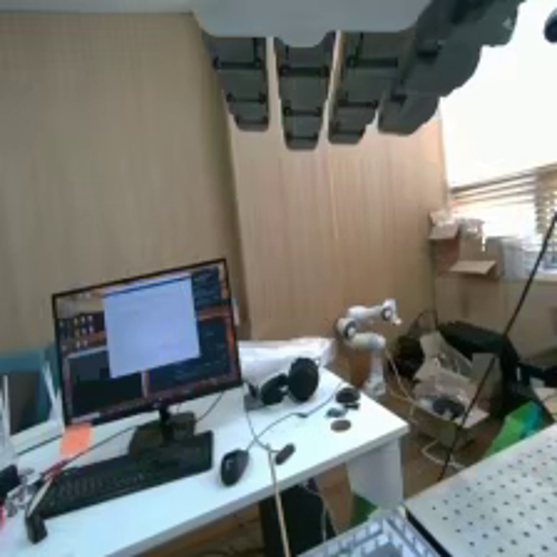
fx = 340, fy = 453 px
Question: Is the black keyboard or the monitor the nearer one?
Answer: black keyboard

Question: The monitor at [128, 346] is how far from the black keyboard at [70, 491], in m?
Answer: 0.319

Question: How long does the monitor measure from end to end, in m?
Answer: 0.519

